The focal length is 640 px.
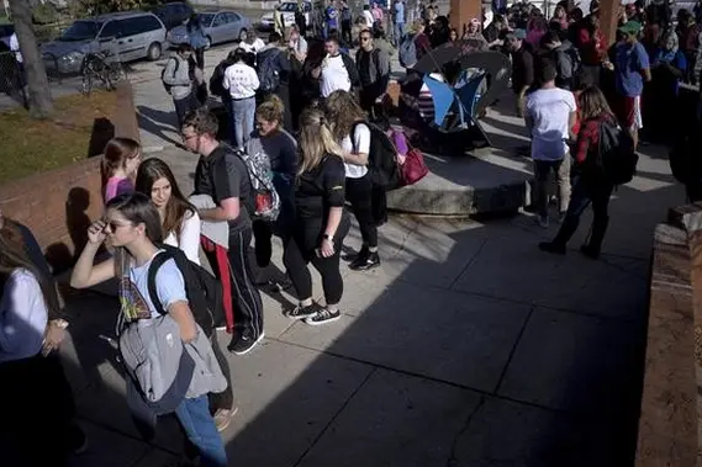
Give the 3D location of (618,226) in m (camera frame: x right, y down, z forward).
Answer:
(2.88, -0.08, 6.94)

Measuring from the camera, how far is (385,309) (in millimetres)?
5605

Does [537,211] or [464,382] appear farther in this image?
[537,211]

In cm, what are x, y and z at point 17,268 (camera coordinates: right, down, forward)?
(-167, 17, 320)

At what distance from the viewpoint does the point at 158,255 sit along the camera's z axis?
9.87 ft

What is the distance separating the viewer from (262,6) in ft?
116

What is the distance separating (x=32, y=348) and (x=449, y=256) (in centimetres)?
420

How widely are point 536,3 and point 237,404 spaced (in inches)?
1067

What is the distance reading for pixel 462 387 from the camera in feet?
14.9

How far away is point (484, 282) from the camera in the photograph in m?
5.96

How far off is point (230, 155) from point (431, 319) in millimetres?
2212

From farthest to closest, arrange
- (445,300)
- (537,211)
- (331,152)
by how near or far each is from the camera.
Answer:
(537,211)
(445,300)
(331,152)

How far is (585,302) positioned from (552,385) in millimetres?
1257

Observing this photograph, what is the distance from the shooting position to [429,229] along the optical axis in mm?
7258

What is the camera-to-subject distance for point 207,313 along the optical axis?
3.38 metres

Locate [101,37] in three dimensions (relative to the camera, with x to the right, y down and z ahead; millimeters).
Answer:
(-7290, -5736, 18478)

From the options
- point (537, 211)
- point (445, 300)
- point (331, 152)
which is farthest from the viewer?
point (537, 211)

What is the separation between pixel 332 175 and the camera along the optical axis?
472 cm

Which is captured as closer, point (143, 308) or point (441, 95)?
point (143, 308)

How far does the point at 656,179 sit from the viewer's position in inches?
323

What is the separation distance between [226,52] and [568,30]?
1470 cm

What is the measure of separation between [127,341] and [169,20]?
2329cm
